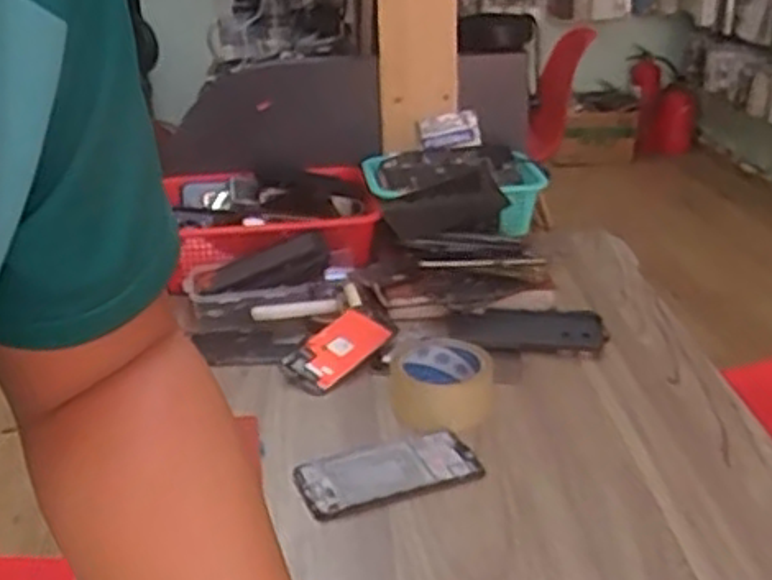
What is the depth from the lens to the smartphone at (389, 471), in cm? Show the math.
Edges: (300, 495), (471, 448)
Real size across the view ≈ 15.5 cm
Size in the image = √((471 − 300)² + (495 − 448)²) = 177 px
Focal length ≈ 920 px
Distance from the camera = focal length × real size / size in the image = 920 × 15.5 / 177 = 80.6 cm
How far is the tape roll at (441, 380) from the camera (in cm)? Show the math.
Edges: (389, 386), (493, 386)
Real size across the view ≈ 10.2 cm
Size in the image = 493 − 389 = 104 px
Distance from the camera = focal length × real size / size in the image = 920 × 10.2 / 104 = 90.2 cm
